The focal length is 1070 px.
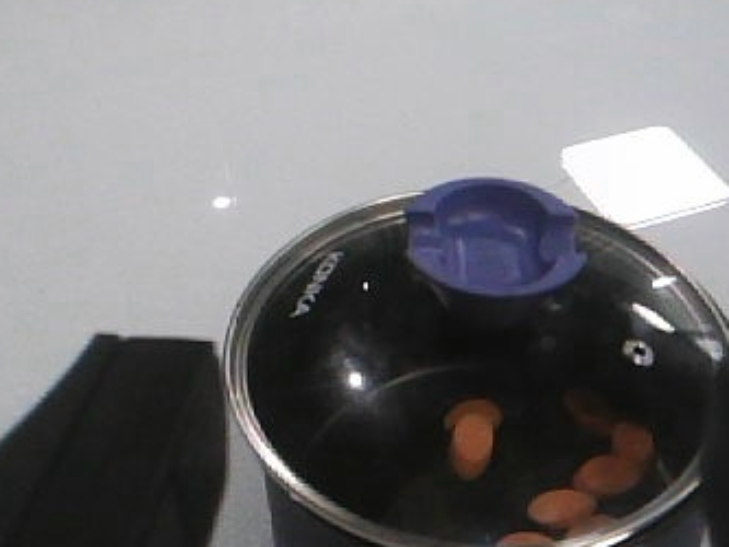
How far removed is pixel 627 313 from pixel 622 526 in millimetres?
86

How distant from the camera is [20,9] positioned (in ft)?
2.519

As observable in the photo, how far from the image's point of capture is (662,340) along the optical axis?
0.366 meters

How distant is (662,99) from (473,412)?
12.25 inches

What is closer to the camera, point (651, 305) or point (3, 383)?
point (651, 305)

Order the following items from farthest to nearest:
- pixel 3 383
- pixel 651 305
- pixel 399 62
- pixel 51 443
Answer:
pixel 399 62, pixel 3 383, pixel 651 305, pixel 51 443

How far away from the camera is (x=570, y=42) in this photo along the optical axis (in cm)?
71.0

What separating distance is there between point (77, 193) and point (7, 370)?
130mm

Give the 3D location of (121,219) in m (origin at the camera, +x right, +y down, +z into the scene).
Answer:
(-0.127, -0.029, 0.581)

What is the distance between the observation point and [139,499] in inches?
3.54

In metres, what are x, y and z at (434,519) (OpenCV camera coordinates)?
(0.027, 0.091, 0.412)

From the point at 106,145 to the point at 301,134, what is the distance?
0.111 m

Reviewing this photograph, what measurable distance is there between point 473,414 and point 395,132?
0.251 m

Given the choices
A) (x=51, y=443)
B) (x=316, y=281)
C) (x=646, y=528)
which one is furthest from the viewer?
(x=316, y=281)

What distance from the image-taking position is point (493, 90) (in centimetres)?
66.7

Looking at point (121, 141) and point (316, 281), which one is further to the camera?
point (121, 141)

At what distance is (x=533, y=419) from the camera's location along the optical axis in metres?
0.412

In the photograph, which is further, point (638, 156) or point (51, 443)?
point (638, 156)

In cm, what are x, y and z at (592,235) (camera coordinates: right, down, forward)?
(8.9, -1.5, 41.4)

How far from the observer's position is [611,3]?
0.753 metres

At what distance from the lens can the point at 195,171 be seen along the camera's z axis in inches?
24.08

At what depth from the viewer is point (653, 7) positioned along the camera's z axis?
0.745 meters

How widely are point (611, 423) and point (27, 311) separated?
286mm
